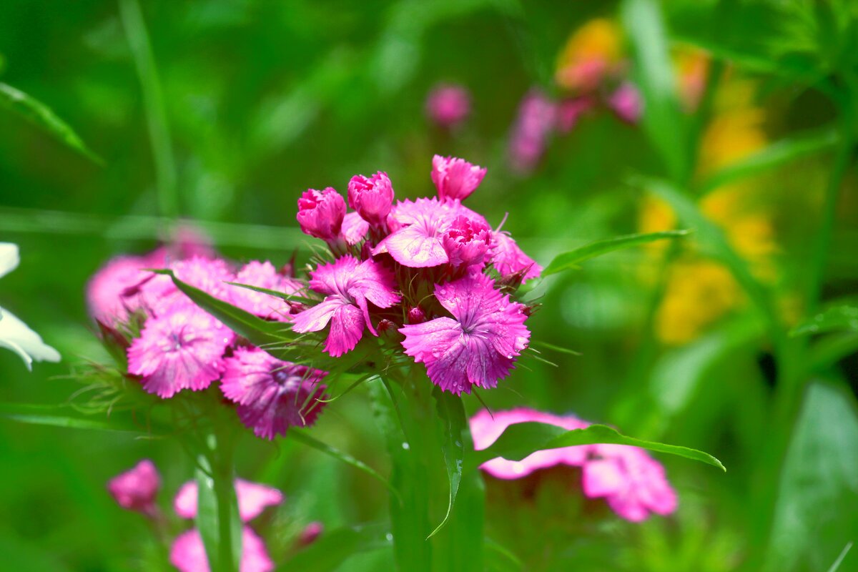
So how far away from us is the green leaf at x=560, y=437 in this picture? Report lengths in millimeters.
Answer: 234 mm
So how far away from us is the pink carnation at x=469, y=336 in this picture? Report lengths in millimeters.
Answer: 227 mm
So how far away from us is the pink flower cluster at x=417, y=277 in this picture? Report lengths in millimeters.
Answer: 244 mm
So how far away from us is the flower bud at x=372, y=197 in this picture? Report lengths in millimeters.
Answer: 236 mm
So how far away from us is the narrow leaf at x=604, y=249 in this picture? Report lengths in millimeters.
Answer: 250 mm
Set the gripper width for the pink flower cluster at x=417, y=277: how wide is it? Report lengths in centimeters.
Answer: 4.9 cm
